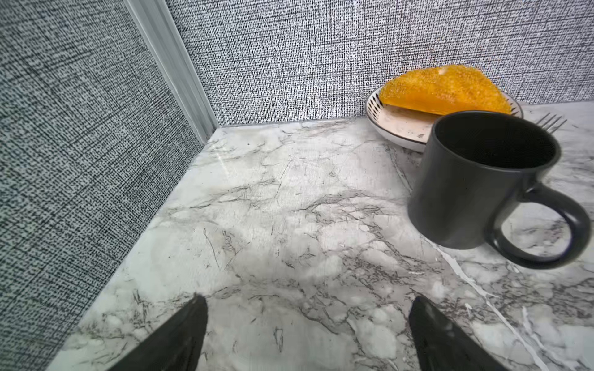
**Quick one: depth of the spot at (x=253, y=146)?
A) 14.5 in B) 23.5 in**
A

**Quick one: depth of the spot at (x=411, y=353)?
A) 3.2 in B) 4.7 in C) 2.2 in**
A

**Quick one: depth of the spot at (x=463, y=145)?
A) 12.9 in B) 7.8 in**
B

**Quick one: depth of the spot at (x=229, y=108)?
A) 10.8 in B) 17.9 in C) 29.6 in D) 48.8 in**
B

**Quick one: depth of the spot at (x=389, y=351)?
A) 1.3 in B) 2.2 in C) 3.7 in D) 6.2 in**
D

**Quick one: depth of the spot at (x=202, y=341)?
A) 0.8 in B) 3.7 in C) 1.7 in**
B

